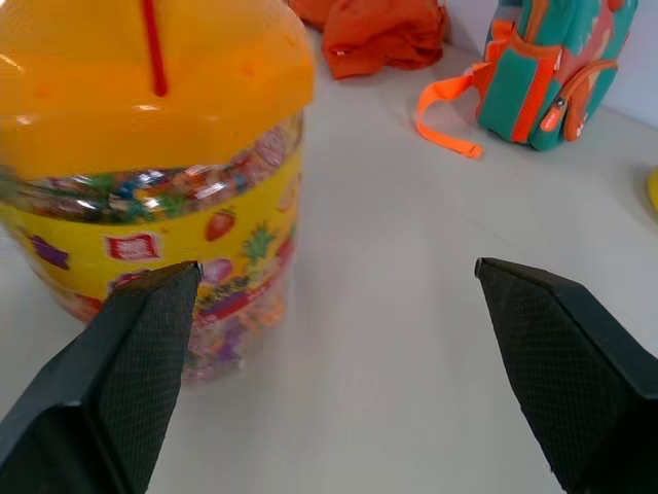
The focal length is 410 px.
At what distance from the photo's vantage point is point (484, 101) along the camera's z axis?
1.593ft

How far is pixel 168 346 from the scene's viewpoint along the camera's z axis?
0.080 meters

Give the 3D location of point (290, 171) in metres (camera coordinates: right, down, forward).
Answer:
(-0.013, -0.031, 0.175)

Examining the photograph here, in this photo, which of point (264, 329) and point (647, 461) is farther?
point (264, 329)

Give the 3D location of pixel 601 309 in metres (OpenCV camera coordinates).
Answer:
(0.049, 0.011, 0.069)

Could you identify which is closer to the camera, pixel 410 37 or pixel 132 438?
pixel 132 438

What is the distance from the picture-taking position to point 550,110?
0.450m

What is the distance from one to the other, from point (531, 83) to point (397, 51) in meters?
0.218

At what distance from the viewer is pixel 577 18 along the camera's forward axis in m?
0.399

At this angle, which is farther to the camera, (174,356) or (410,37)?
(410,37)

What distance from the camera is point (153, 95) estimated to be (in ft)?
0.391

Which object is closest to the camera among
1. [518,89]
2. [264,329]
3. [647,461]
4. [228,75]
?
[647,461]

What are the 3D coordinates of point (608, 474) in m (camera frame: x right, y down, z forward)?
(0.044, 0.035, 0.061)

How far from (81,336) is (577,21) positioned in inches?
19.94

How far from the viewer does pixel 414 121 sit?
1.661 ft

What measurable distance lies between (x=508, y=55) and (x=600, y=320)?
1.529 ft

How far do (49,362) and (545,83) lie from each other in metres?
0.504

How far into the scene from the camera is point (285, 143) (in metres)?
0.163

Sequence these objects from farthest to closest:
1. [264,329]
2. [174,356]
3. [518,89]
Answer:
[518,89] > [264,329] > [174,356]

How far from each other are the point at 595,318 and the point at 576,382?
0.011 metres

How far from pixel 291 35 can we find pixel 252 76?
3.0 centimetres

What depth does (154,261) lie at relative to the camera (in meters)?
0.173

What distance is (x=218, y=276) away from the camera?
0.193m
